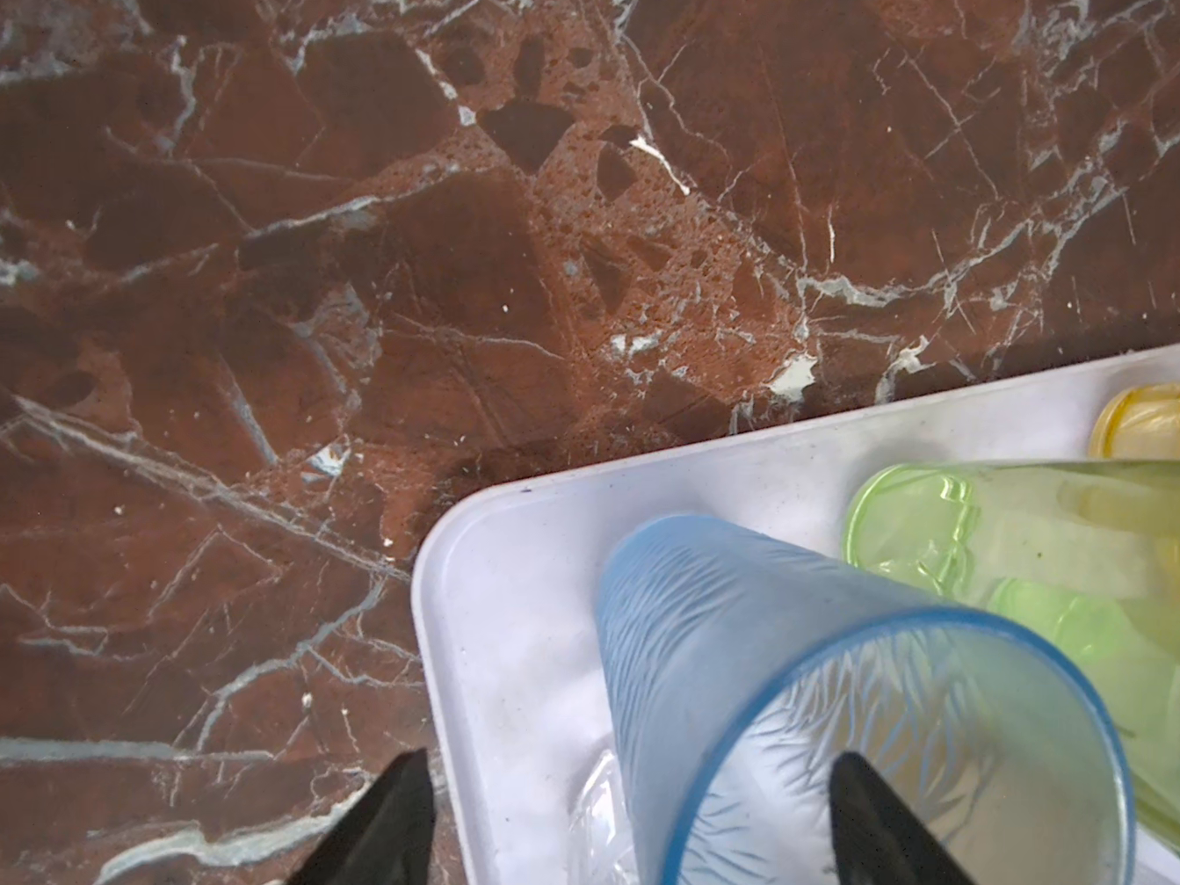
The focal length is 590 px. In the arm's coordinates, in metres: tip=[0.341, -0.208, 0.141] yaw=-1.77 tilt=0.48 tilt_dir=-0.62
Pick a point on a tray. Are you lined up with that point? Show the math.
Tray: pixel (515, 551)
Where the gripper would land: (566, 587)
Error right in the picture ≈ -0.018 m
Error up in the picture ≈ 0.014 m
Picture right, in the arm's axes = (cos(yaw), sin(yaw)) = (cos(-1.77), sin(-1.77)) = (-0.198, -0.980)
Picture up, in the arm's axes = (-sin(yaw), cos(yaw)) = (0.980, -0.198)
Move = error right · picture right + error up · picture up = -0.018 · (-0.198, -0.980) + 0.014 · (0.980, -0.198) = (0.017, 0.015) m
New position = tip + move = (0.341, -0.208) + (0.017, 0.015) = (0.358, -0.193) m
Length of the move = √(0.017² + 0.015²) = 0.023 m
Lined up (within 0.02 m)? 0.023 ≥ 0.02, so no
